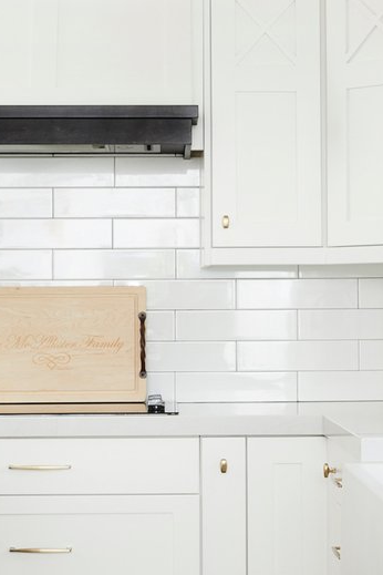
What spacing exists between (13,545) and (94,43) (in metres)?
1.59

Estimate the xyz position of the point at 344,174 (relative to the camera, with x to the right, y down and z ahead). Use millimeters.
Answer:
(491, -361, 3553)

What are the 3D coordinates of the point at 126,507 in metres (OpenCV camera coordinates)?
(-0.19, 0.66, 3.35)

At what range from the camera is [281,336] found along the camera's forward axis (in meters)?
3.92

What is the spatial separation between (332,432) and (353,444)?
0.31 m

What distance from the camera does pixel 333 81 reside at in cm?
358

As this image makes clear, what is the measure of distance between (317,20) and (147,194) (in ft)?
2.75

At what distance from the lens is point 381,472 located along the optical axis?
2637 mm

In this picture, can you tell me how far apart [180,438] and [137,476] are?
0.57ft

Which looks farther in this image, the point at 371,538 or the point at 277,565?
the point at 277,565

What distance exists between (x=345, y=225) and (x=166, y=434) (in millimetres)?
882

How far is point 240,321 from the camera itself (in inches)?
154

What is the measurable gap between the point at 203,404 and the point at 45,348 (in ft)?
1.89

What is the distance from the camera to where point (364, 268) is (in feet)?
12.9

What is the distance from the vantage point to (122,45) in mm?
3597

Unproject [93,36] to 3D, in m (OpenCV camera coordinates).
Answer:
(-0.31, -0.81, 3.59)

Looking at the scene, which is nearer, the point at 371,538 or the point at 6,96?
the point at 371,538

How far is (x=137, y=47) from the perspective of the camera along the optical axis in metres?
3.60

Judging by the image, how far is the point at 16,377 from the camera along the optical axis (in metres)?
3.69

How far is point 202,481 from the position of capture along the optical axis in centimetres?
336
